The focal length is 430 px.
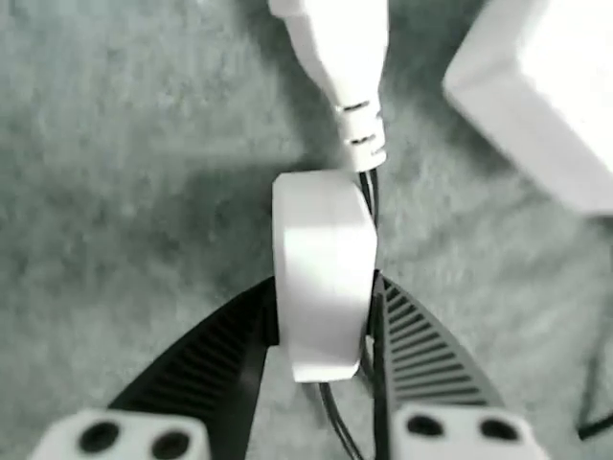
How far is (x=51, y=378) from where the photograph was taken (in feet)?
0.47

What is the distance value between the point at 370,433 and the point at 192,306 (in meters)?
0.08

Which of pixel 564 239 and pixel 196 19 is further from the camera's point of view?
pixel 564 239

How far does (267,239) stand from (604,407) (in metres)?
0.14

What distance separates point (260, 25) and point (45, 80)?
1.92 inches

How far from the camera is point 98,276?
0.400 feet

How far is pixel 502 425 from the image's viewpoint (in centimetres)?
7.3

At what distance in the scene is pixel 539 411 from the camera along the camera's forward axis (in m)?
0.16

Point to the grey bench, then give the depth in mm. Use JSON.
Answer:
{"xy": [116, 144], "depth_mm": 103}

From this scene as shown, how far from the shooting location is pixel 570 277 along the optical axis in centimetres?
12.5

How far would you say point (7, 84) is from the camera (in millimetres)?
95

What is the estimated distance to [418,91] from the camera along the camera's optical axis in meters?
0.10

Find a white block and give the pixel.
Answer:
[321, 278]

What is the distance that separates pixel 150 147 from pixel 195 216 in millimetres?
20

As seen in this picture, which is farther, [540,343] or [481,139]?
[540,343]

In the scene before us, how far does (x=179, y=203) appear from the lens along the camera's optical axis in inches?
4.36

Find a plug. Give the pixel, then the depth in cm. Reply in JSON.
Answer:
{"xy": [335, 49], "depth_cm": 8.3}

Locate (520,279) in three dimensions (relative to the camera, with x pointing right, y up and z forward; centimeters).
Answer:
(6.2, -1.4, 12.5)

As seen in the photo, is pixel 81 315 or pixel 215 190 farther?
pixel 81 315

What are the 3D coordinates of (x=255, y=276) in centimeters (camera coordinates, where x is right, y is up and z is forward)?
(-1.4, -1.3, 12.3)
